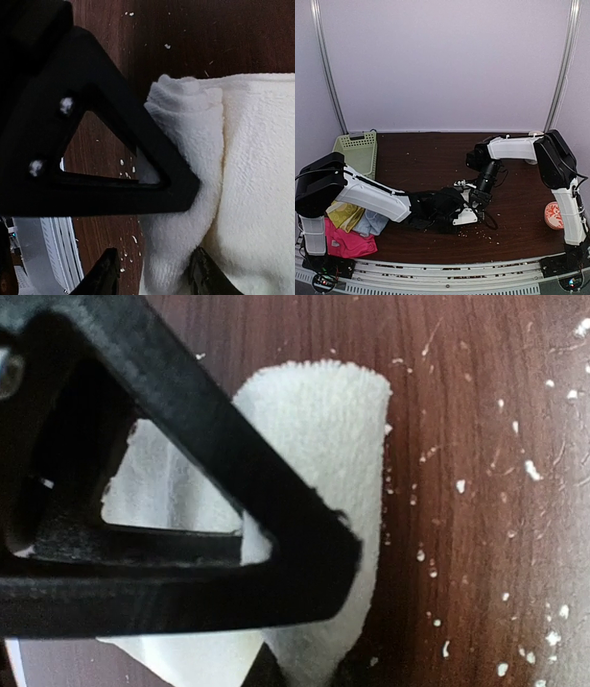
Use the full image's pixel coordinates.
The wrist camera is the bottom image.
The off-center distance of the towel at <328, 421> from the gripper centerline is 0.005 meters to the right.
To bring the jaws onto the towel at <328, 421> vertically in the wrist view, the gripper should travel 0.060 meters up.
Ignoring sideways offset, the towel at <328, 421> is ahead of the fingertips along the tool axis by 0.031 meters.
